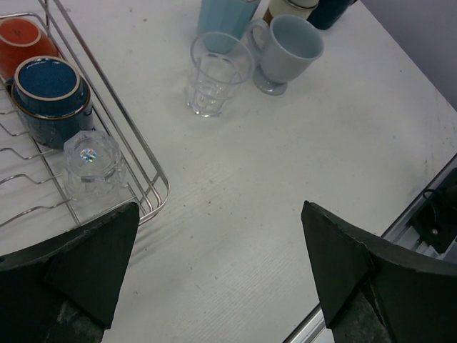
**Which horizontal direction in the frame leads the navy mug at x=50, y=92 to the grey-blue cup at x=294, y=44?
[A] right
[B] left**
[A] right

**Compared to the orange mug at x=23, y=41, is the grey-blue cup more to the left or to the right in this photo?
[A] left
[B] right**
[B] right

**When the navy mug at x=50, y=92 is the comparison point, does the grey-blue cup sit farther from the camera or closer to it?
[A] closer
[B] farther**
[B] farther

**If someone dragged the orange mug at x=23, y=41 to the grey-blue cup, would that drag bring the object closer to the camera or farther from it?
[A] farther
[B] closer**
[A] farther

